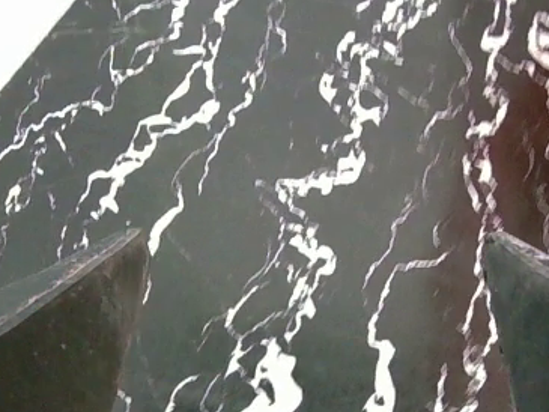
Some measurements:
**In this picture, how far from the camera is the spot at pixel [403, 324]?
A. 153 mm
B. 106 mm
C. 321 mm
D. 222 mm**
C.

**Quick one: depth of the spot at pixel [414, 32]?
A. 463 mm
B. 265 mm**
A.

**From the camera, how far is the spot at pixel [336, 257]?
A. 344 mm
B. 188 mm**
A.

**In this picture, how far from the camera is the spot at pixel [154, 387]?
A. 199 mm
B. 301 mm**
B.

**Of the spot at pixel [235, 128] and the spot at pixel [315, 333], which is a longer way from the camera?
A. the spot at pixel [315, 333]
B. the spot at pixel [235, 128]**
B.

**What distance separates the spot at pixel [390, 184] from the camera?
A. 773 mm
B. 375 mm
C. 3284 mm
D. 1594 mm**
B.

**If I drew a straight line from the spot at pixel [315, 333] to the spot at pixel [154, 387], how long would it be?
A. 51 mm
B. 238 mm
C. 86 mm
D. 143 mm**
C.

